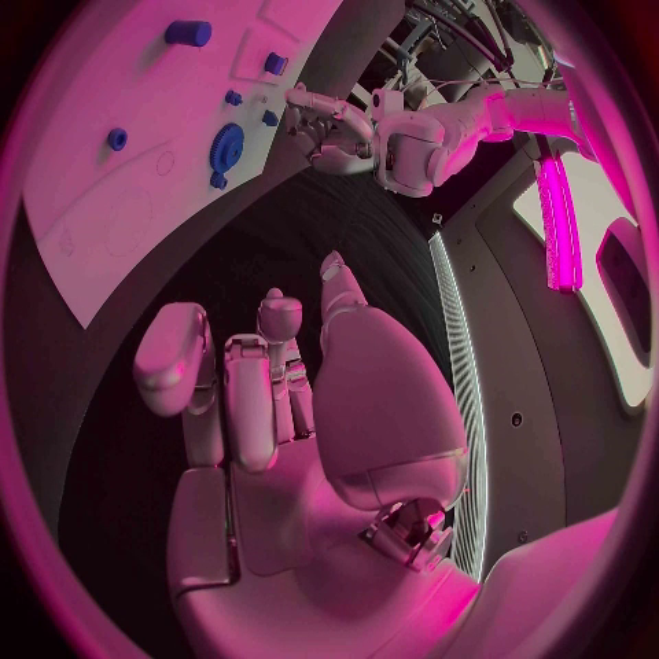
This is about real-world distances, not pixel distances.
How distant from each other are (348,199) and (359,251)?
1.778 ft

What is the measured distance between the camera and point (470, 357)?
4.396 ft

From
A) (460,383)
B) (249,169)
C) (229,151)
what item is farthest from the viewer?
(460,383)

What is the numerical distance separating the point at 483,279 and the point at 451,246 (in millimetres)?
851

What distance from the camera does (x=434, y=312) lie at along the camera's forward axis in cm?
169.5

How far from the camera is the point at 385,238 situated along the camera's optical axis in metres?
1.648

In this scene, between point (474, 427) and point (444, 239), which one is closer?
point (474, 427)

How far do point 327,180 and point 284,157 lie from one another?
1241mm

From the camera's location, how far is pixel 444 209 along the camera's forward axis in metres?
2.348

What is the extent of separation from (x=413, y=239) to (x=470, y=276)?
2.822 feet

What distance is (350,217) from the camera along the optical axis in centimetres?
139.7

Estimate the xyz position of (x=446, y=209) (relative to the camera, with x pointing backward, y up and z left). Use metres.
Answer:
(-2.329, 1.516, -1.933)

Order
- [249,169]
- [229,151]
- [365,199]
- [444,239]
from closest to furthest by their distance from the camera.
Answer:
[229,151] → [249,169] → [365,199] → [444,239]

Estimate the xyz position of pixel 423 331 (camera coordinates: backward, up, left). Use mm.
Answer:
(-1409, -18, -818)

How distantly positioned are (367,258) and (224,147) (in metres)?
1.235

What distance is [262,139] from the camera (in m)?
0.261

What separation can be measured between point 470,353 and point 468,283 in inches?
27.95

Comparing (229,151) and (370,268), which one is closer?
(229,151)

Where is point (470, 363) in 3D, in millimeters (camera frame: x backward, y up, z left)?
(-1322, -241, -1275)

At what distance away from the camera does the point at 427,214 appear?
2.508 metres

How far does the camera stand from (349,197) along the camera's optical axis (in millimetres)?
1553

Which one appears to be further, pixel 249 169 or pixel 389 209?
pixel 389 209

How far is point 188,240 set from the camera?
25.4 cm
